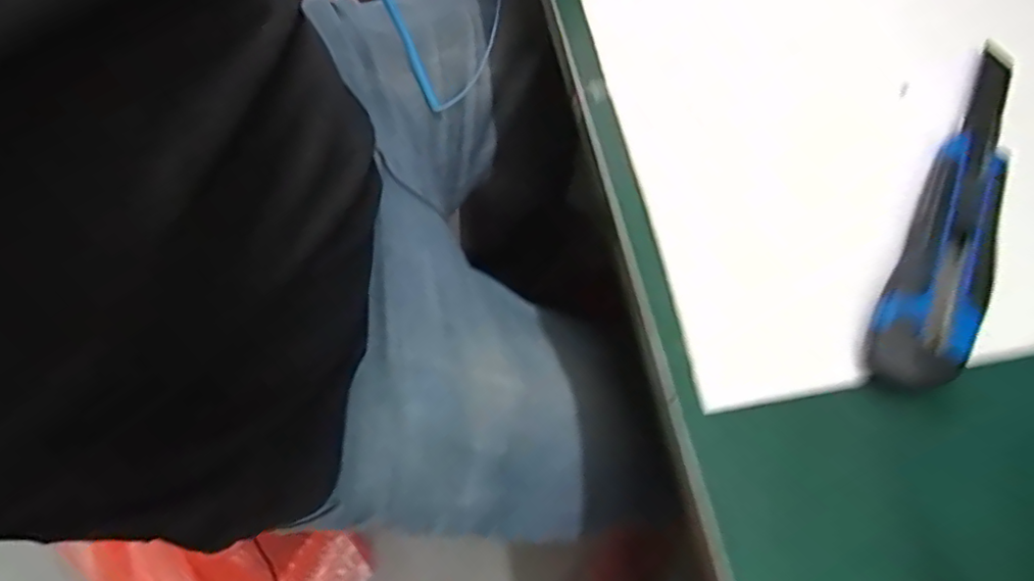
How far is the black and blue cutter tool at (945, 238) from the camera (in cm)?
29.6
